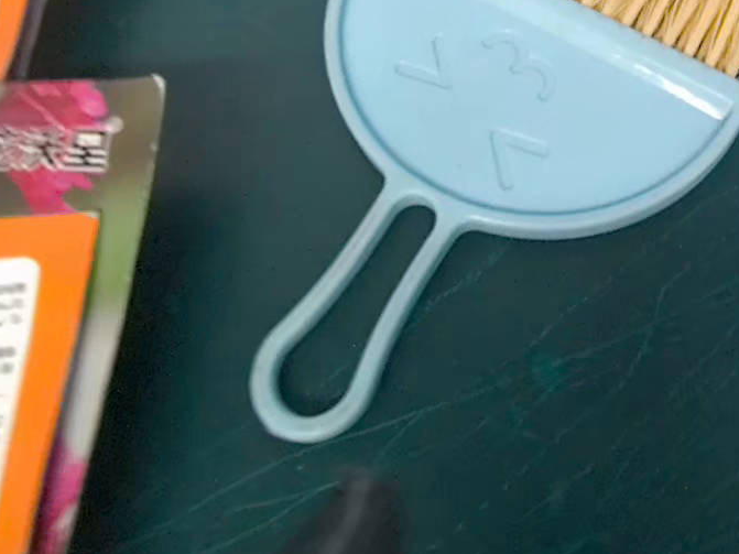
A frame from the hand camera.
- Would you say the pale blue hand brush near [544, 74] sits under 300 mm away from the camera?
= yes
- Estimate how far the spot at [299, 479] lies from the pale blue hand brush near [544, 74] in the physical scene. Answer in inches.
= 4.3
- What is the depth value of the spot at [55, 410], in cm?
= 17.5
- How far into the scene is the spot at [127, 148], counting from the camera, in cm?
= 19.0
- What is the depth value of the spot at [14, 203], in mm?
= 192
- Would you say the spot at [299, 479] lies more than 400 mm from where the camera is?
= no
